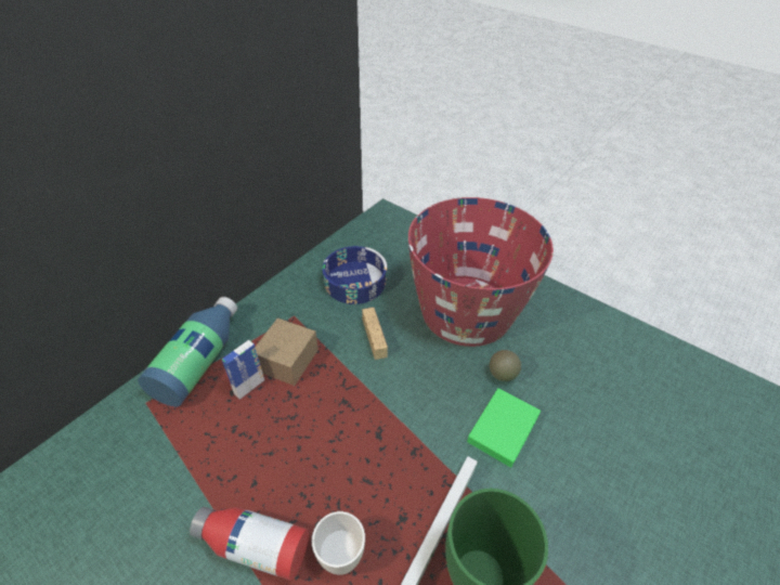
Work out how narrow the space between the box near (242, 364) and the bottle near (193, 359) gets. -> Approximately 44 millimetres.
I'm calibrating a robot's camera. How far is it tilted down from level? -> Approximately 45°.
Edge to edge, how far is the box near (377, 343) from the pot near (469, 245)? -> Approximately 66 millimetres.
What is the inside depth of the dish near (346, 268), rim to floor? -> Approximately 31 millimetres.
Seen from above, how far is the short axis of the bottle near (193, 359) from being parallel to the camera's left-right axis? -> Approximately 18°.
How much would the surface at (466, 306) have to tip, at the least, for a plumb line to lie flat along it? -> Approximately 9°.
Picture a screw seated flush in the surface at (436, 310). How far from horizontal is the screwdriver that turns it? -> Approximately 12°.
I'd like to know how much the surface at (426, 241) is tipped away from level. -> Approximately 80°.
